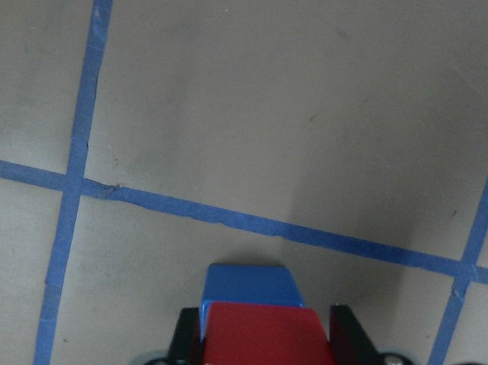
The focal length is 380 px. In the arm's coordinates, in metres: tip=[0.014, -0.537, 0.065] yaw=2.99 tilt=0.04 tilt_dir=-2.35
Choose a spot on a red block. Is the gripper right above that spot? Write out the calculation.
Red block: pixel (259, 345)
Going straight down, the gripper lands at: (264, 327)
Gap right in the image ≈ -0.003 m
Gap up in the image ≈ 0.000 m
Image right, in the arm's axes = (cos(yaw), sin(yaw)) = (cos(2.99), sin(2.99)) = (-0.989, 0.151)
Image up, in the arm's axes = (-sin(yaw), cos(yaw)) = (-0.151, -0.989)
Move = gap right · image right + gap up · image up = -0.003 · (-0.989, 0.151) + 0.000 · (-0.151, -0.989) = (0.003, 0.000) m
New position = tip + move = (0.014, -0.537) + (0.003, 0.000) = (0.017, -0.537) m
Length of the move = √(0.003² + 0.000²) = 0.003 m
Lined up (within 0.02 m)? 0.003 < 0.02, so yes
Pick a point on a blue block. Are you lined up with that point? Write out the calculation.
Blue block: pixel (229, 283)
Going straight down, the gripper lands at: (264, 327)
Gap right in the image ≈ -0.014 m
Gap up in the image ≈ 0.006 m
Image right, in the arm's axes = (cos(yaw), sin(yaw)) = (cos(2.99), sin(2.99)) = (-0.989, 0.151)
Image up, in the arm's axes = (-sin(yaw), cos(yaw)) = (-0.151, -0.989)
Move = gap right · image right + gap up · image up = -0.014 · (-0.989, 0.151) + 0.006 · (-0.151, -0.989) = (0.013, -0.008) m
New position = tip + move = (0.014, -0.537) + (0.013, -0.008) = (0.027, -0.545) m
Length of the move = √(0.013² + (-0.008)²) = 0.015 m
Lined up (within 0.02 m)? 0.015 < 0.02, so yes
